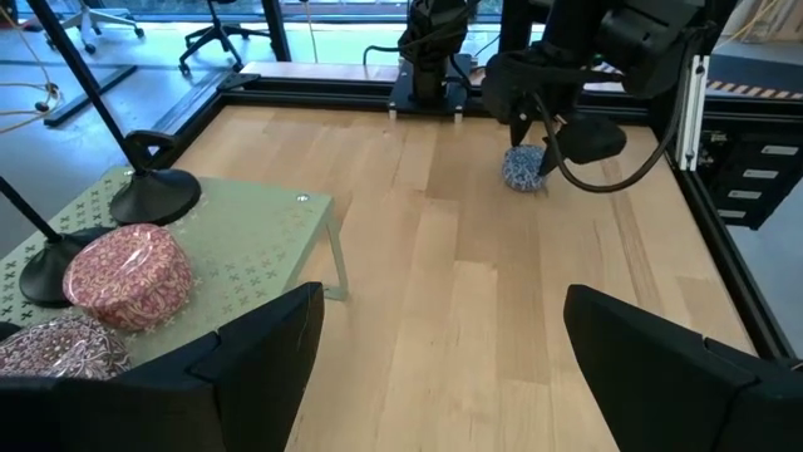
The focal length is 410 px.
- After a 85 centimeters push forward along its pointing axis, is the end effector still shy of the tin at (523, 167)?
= No.
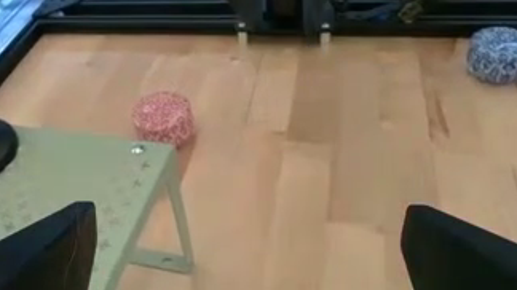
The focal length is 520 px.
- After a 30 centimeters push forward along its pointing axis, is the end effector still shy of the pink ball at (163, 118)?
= Yes.
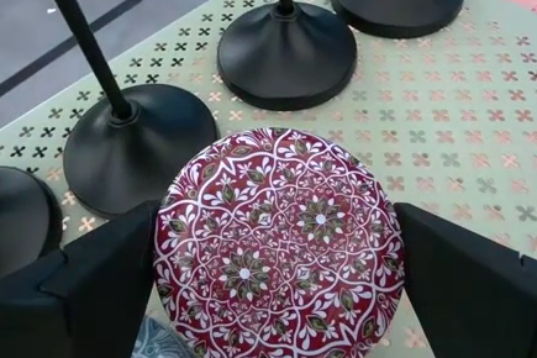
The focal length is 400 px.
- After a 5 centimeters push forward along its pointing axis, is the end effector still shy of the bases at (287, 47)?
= Yes.
